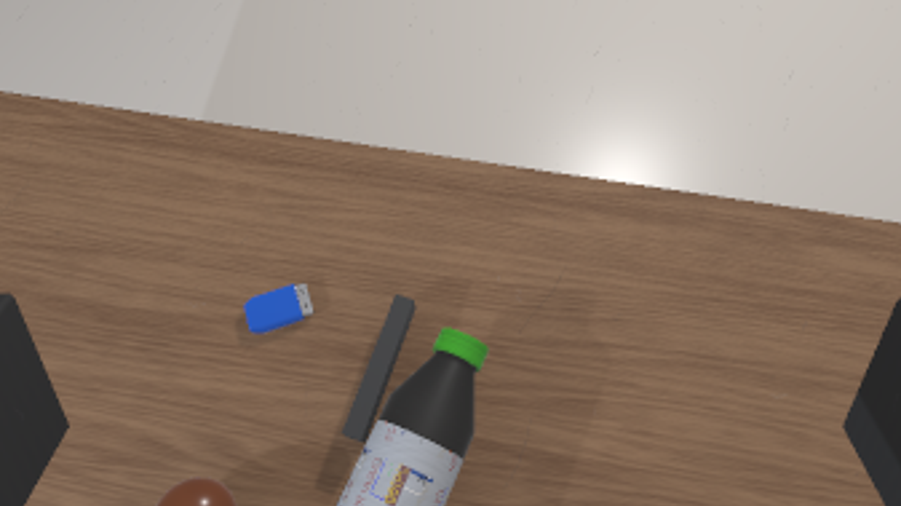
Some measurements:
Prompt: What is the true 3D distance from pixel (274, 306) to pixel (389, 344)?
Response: about 0.078 meters

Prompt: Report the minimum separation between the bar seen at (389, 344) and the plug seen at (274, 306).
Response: about 0.046 meters

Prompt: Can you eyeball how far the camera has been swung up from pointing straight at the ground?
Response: about 20 degrees

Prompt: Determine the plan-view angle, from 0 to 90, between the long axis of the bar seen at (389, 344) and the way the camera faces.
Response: about 21 degrees

